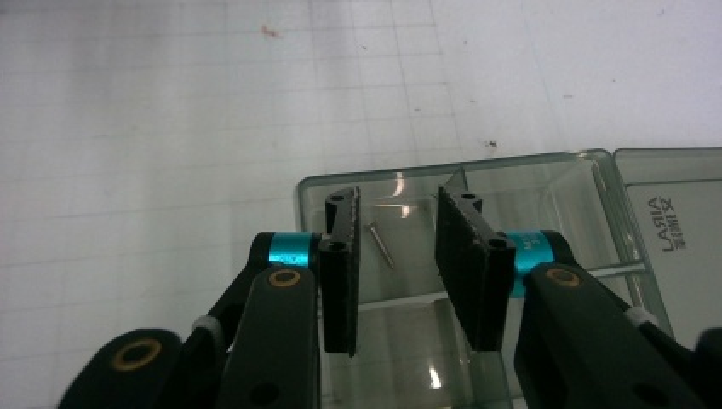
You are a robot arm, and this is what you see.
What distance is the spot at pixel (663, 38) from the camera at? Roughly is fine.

about 23 centimeters

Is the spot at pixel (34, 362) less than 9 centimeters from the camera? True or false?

false

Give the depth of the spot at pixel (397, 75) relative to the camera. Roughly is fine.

about 20 centimeters

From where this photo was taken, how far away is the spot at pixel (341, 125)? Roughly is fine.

about 19 centimeters

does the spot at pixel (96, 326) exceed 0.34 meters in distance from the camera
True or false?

false

